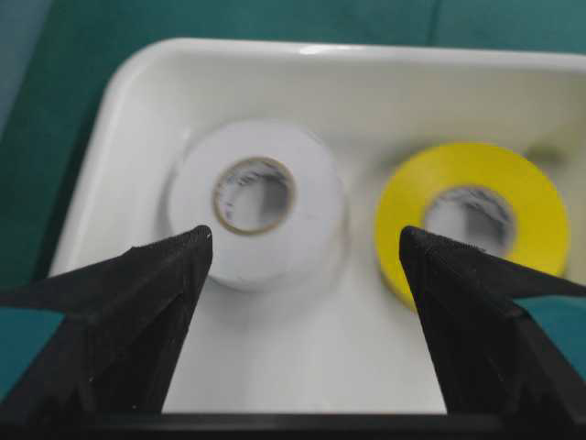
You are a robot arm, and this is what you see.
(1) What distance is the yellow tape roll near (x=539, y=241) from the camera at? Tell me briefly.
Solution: About 22.1cm from the camera.
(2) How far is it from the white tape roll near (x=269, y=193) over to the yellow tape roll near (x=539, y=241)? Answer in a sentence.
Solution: They're about 11.3cm apart.
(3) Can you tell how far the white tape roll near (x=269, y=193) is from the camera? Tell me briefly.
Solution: Roughly 26.1cm from the viewpoint.
